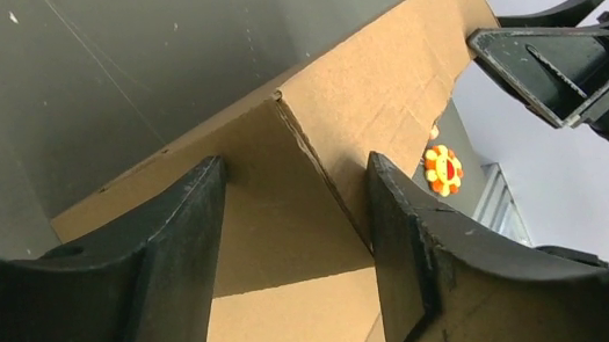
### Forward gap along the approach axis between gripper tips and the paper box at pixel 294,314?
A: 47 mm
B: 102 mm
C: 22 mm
C

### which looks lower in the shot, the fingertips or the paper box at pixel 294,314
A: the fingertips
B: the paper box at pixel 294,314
B

